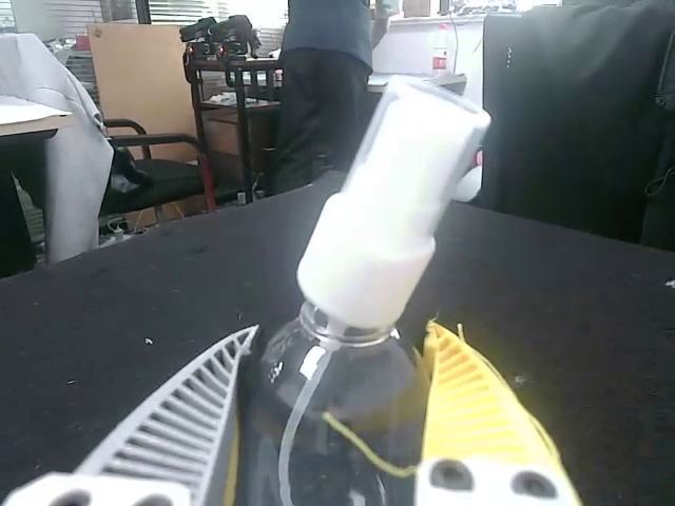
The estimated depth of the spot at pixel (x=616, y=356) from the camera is 272 millimetres.
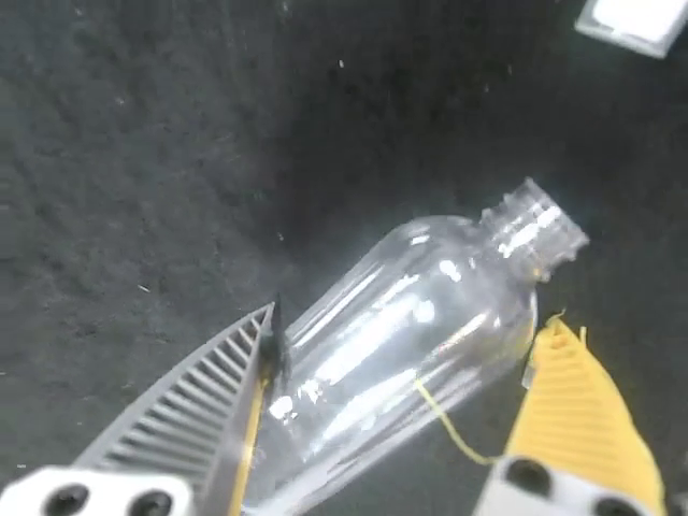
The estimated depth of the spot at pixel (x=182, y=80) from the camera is 134 millimetres.
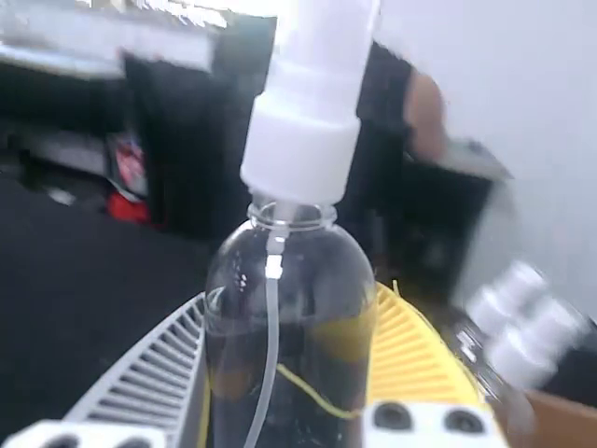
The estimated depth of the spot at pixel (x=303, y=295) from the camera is 93 millimetres.
